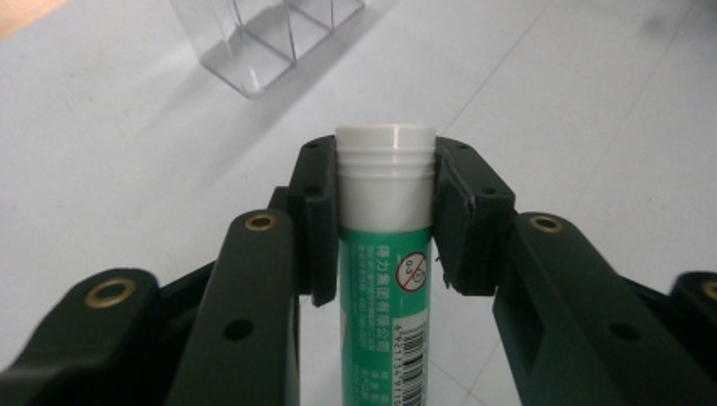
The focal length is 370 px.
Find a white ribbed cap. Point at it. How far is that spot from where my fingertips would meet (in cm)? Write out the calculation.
Where the fingertips would meet: at (374, 187), depth ≈ 10.8 cm
White ribbed cap: at (386, 158), depth ≈ 8.2 cm
Ahead = object depth − fingertip depth = 8.2 − 10.8 = -2.6 cm
Right of the fingertips ≈ 0.1 cm
Down from the fingertips ≈ -0.5 cm
Distance = √(ahead² + right² + down²) = √((-2.6)² + 0.1² + (-0.5)²) = 2.6 cm
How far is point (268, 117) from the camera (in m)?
0.244
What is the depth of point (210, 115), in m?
0.244
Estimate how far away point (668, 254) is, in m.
0.210
